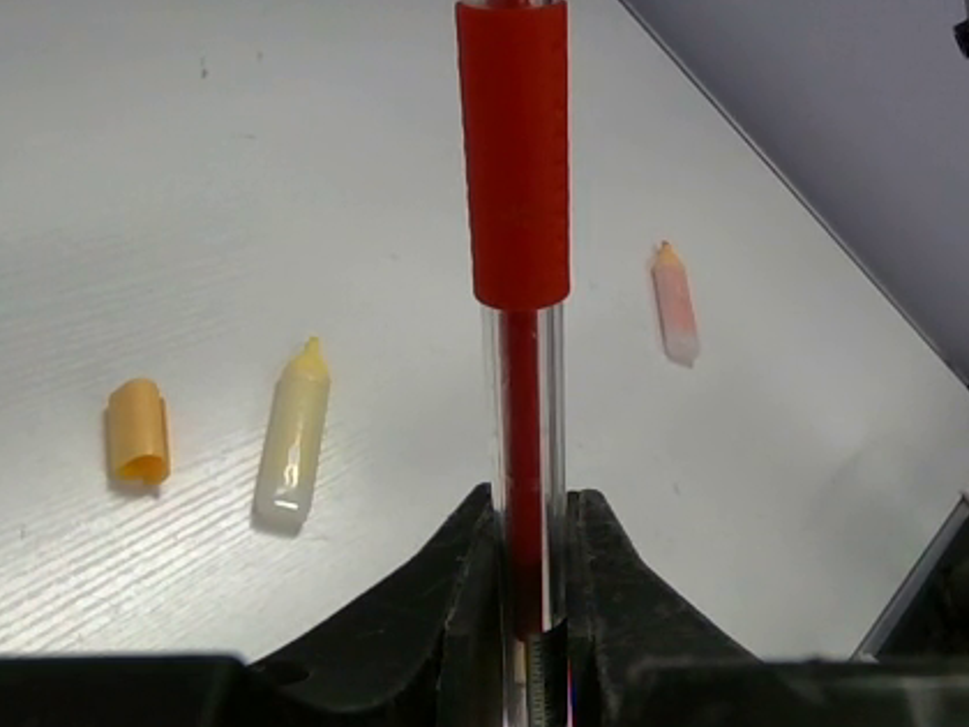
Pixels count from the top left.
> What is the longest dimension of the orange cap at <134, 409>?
My estimate is 4.3 cm.
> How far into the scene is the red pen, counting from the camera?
Depth: 7.8 cm.
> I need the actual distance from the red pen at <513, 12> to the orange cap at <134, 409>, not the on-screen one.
They're about 34.9 cm apart.
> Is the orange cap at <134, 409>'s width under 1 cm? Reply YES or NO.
NO
